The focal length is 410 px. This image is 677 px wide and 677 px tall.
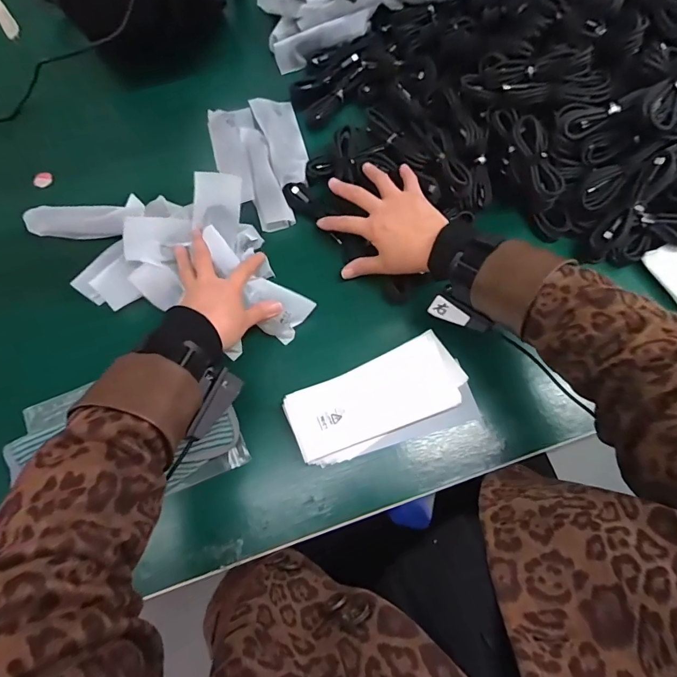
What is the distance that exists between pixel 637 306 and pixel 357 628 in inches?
11.98

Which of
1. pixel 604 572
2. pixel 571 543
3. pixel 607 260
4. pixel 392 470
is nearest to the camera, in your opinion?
pixel 604 572

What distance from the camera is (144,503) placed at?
28.2 cm

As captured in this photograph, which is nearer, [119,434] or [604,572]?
[604,572]

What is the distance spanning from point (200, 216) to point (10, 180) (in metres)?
0.43

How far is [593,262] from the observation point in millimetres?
513

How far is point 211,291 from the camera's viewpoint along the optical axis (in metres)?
0.39

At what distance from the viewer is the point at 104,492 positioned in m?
0.25

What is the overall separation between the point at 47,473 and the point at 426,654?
24.2cm

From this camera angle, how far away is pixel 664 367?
0.957 feet

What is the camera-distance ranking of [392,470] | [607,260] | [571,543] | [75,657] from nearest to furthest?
[75,657] → [571,543] → [392,470] → [607,260]

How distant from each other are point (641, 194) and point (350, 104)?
38.1cm

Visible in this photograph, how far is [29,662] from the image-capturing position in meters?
0.18

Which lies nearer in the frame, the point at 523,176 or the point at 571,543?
the point at 571,543

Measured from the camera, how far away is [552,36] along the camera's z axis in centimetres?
49.0

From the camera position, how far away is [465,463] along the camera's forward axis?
0.43 meters

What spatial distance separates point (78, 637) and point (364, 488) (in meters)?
0.28

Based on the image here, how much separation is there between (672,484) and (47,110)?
3.022ft

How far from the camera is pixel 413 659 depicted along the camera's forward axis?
206 mm

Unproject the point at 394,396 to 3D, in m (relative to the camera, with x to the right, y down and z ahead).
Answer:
(0.060, 0.062, 0.436)

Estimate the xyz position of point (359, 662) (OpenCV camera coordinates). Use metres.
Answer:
(0.011, 0.177, 0.221)

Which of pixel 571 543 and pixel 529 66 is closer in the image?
pixel 571 543

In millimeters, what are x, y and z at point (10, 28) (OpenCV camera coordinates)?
(-399, -377, 499)
